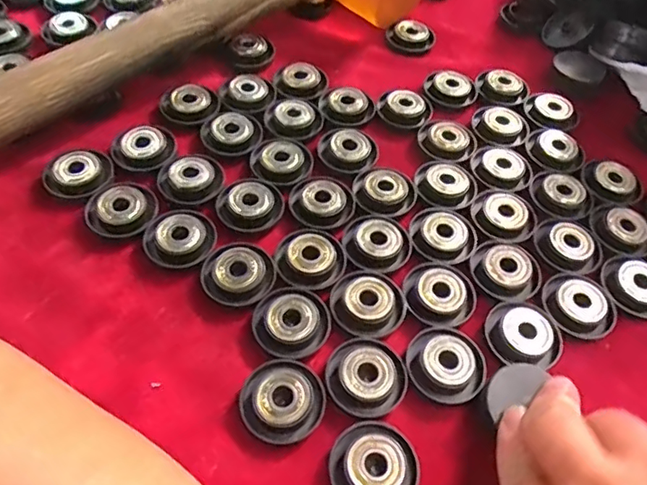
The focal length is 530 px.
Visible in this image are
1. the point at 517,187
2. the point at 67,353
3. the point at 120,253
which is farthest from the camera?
the point at 517,187

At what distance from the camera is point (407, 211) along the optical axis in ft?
0.90

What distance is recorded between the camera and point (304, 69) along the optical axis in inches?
12.73

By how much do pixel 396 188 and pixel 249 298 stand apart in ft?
0.32

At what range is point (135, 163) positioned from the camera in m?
0.28

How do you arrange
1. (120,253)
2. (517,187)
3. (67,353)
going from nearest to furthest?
(67,353) → (120,253) → (517,187)

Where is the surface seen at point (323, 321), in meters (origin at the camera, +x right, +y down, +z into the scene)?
(0.000, 0.035, 0.233)

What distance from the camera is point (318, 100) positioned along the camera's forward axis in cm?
31.5

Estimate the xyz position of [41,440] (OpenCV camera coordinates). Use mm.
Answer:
(-78, 55, 148)

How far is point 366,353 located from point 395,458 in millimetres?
42

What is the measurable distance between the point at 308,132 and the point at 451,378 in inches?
6.17

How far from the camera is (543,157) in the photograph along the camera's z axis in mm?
303

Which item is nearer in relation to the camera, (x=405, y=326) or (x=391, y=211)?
(x=405, y=326)

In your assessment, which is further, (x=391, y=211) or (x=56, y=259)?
(x=391, y=211)

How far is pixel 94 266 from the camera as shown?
247 mm

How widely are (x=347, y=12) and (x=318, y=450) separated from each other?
29.5cm

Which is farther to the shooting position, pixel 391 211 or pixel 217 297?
pixel 391 211

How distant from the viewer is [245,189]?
26.9 centimetres

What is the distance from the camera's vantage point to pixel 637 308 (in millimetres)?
250

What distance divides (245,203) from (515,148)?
0.16 m

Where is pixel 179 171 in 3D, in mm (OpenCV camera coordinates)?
(-74, -36, 273)

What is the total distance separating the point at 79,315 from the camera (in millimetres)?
233

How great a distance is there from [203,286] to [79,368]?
6.0 cm
